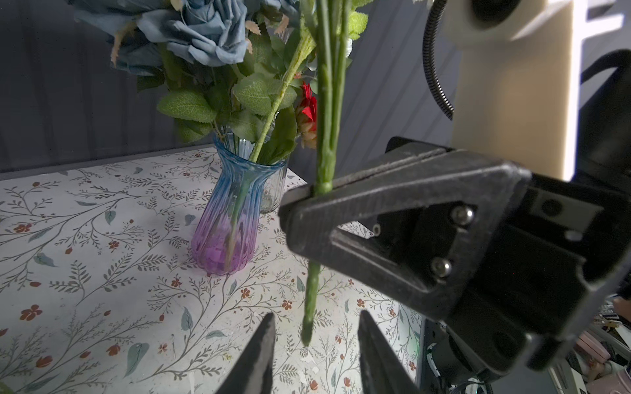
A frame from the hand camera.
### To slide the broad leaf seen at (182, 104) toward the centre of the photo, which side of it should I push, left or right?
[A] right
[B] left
[B] left

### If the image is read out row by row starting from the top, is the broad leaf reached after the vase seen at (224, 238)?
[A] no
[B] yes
[A] no

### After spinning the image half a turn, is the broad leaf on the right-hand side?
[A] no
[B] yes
[B] yes

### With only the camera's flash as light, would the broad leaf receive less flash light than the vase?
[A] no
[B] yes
[A] no

